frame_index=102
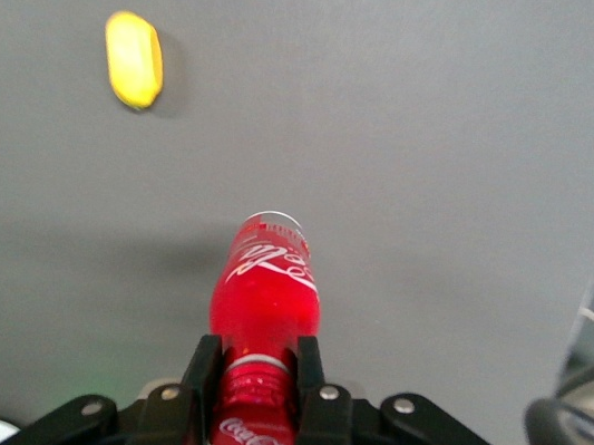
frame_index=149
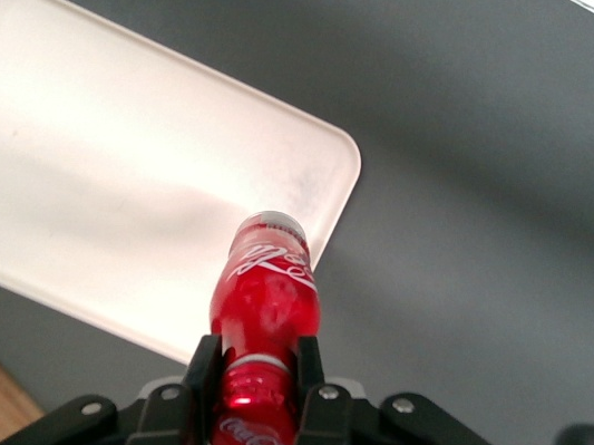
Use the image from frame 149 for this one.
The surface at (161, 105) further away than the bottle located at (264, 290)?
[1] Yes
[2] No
[1] Yes

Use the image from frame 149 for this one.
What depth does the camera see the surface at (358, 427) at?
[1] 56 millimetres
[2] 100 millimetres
[2] 100 millimetres

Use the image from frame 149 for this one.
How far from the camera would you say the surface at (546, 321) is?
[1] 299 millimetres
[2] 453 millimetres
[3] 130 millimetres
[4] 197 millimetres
[2] 453 millimetres

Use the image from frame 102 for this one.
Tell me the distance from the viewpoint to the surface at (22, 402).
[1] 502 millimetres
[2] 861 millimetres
[1] 502 millimetres

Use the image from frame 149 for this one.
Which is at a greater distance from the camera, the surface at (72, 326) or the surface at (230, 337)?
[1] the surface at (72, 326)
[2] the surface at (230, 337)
[1] the surface at (72, 326)

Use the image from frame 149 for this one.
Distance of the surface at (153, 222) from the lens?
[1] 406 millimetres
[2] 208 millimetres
[1] 406 millimetres

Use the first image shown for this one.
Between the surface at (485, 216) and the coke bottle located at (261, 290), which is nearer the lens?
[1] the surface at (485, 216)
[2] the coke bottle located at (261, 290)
[2] the coke bottle located at (261, 290)

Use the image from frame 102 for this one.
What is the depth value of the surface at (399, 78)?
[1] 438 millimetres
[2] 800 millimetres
[1] 438 millimetres

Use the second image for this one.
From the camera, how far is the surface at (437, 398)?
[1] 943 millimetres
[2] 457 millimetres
[2] 457 millimetres

